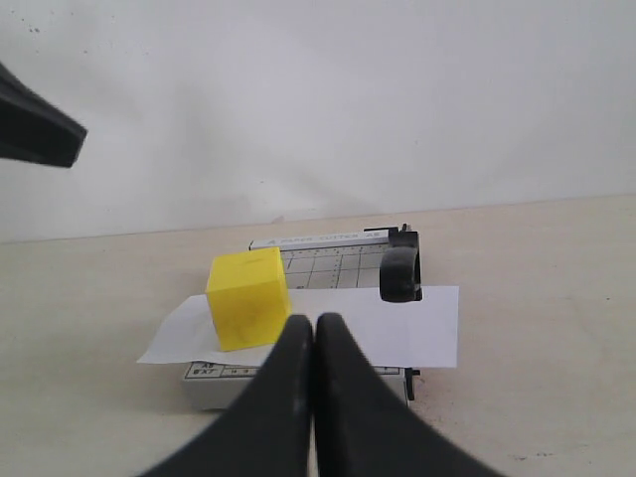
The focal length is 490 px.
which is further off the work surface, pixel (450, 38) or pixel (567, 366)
Pixel (450, 38).
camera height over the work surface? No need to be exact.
About 297 millimeters.
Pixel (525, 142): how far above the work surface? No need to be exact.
About 83 millimeters.
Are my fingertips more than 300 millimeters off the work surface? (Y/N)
N.
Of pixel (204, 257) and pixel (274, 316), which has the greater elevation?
Pixel (274, 316).
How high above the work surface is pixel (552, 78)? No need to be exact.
About 158 millimeters.
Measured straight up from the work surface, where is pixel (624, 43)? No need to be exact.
About 186 millimeters.
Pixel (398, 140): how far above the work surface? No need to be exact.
About 106 millimeters.
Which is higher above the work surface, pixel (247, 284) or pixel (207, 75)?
Pixel (207, 75).
